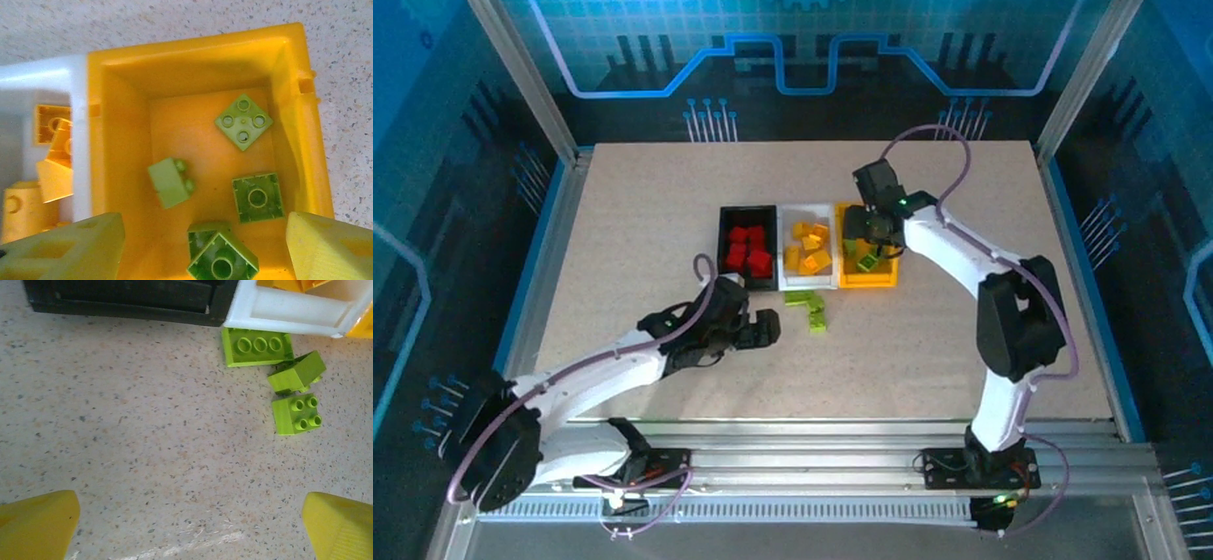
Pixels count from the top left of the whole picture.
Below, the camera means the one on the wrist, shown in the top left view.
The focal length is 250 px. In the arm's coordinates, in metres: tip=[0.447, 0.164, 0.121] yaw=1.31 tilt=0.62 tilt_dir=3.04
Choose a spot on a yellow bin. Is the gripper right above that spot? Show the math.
Yellow bin: pixel (187, 62)
Spot straight below the gripper: (219, 197)
Error right in the picture ≈ -0.012 m
Error up in the picture ≈ 0.082 m
Picture right, in the arm's axes = (cos(yaw), sin(yaw)) = (cos(1.31), sin(1.31)) = (0.258, 0.966)
Picture up, in the arm's axes = (-sin(yaw), cos(yaw)) = (-0.966, 0.258)
Move = error right × picture right + error up × picture up = -0.012 × (0.258, 0.966) + 0.082 × (-0.966, 0.258) = (-0.082, 0.010) m
New position = tip + move = (0.447, 0.164) + (-0.082, 0.010) = (0.365, 0.174) m
Distance to move = √((-0.082)² + 0.010²) = 0.083 m
Lined up (within 0.02 m)? 0.083 ≥ 0.02, so no
